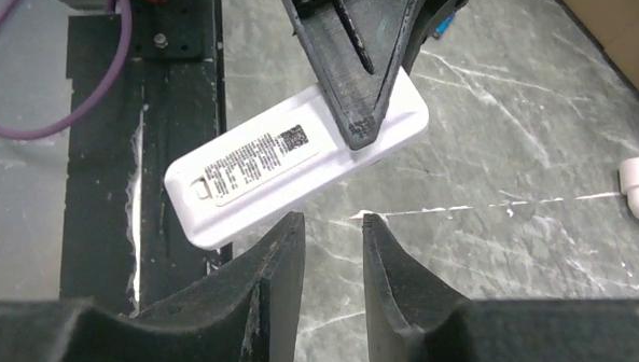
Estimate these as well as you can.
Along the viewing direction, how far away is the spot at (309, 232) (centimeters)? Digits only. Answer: 40.1
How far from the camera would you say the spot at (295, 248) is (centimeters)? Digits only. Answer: 13.3
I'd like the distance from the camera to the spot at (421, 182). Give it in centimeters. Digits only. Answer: 42.9
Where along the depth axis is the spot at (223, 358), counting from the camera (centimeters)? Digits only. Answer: 6.3
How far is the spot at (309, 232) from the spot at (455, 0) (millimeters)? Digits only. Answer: 223
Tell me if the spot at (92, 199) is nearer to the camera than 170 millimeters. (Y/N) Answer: N
